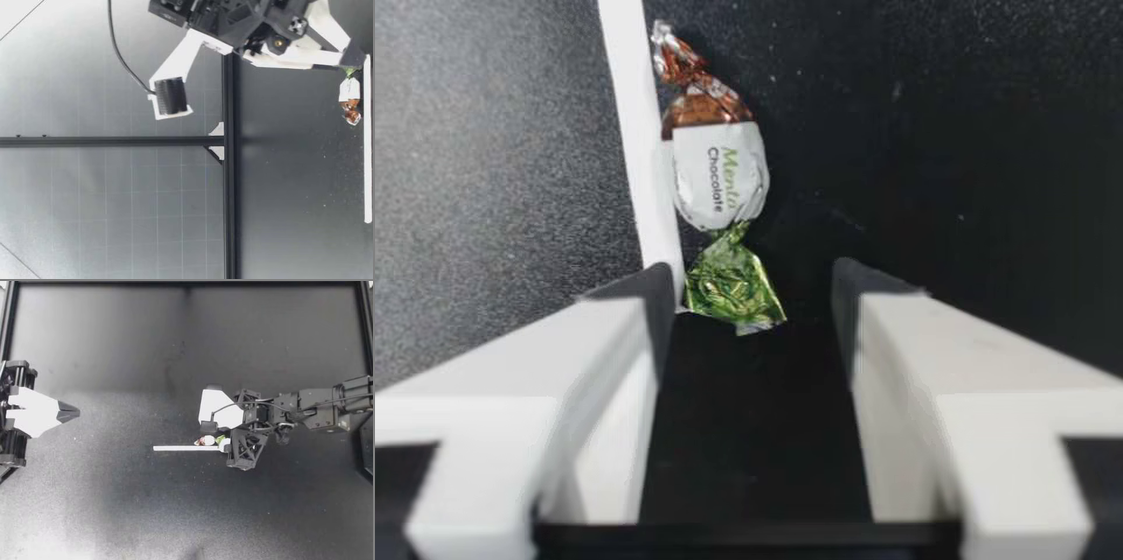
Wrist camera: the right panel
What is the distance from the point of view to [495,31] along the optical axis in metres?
0.153

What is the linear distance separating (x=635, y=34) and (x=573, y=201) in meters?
0.037

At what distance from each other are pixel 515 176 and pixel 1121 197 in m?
0.127

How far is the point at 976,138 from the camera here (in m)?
0.152

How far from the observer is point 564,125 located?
0.156 metres

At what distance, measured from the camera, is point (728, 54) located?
0.496 ft

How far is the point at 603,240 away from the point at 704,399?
0.042 meters

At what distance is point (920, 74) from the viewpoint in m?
0.150

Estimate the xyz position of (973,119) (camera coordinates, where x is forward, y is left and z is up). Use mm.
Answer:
(152, -47, 35)

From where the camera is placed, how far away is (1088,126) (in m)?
0.151

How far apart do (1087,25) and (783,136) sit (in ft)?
0.209

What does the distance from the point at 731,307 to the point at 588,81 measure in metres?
0.056

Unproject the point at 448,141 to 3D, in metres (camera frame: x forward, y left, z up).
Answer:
(0.158, 0.063, 0.032)

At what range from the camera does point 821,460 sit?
0.170 metres

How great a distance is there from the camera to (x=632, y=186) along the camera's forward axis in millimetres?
158

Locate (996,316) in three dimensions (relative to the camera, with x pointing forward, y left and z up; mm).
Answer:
(161, -54, -6)

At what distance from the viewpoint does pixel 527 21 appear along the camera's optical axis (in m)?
0.152
